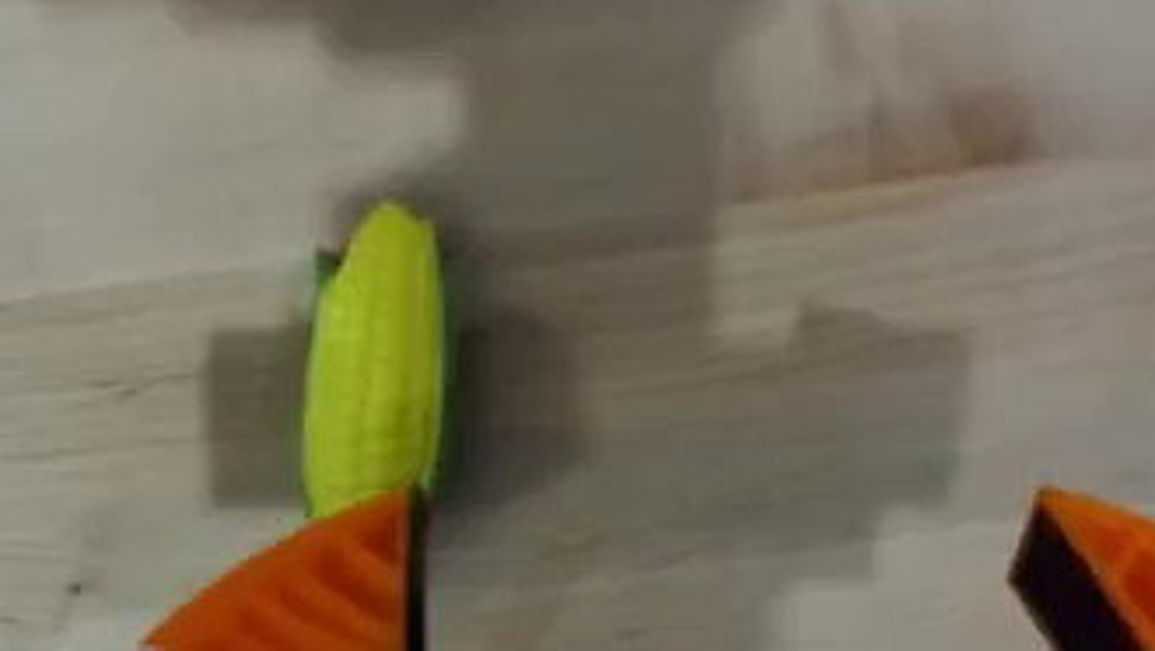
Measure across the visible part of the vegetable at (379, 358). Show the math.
Physical size ≈ 3.3 cm
Opposite edges: (306, 358), (449, 358)
Size in pixels = 449 - 306 = 143 px
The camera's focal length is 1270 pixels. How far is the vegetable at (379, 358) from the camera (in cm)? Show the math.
Distance = focal length × physical size / size in pixels = 1270 × 3.3 / 143 = 29.3 cm
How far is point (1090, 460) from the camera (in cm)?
32.6
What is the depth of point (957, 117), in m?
0.304
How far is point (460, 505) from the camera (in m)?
0.326
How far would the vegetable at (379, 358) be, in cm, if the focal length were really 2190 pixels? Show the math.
Distance = focal length × physical size / size in pixels = 2190 × 3.3 / 143 = 50.5 cm
